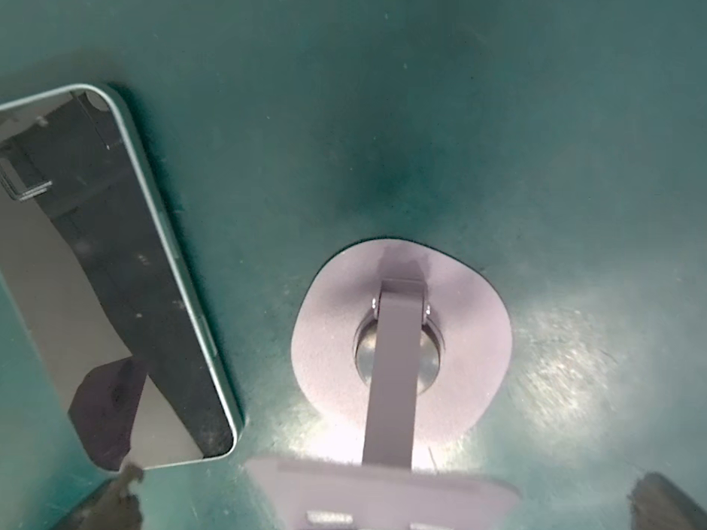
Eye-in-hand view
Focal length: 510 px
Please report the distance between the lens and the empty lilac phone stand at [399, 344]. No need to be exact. Roughly 165 mm from the viewpoint.
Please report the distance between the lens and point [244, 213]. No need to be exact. Roughly 191 mm from the viewpoint.
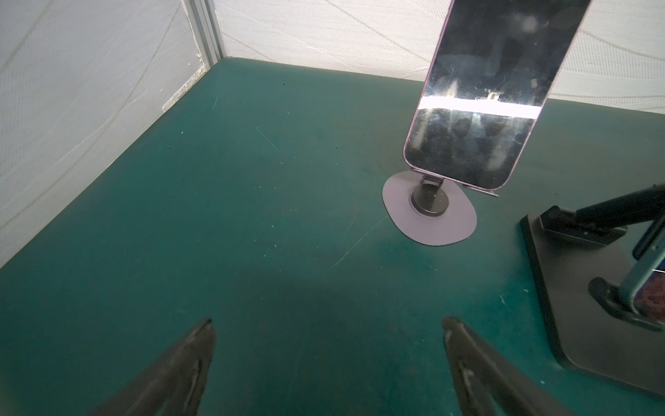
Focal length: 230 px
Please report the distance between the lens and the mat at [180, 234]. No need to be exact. Roughly 198 mm from the viewpoint.
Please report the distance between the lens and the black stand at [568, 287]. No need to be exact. Roughly 170 mm from the viewpoint.
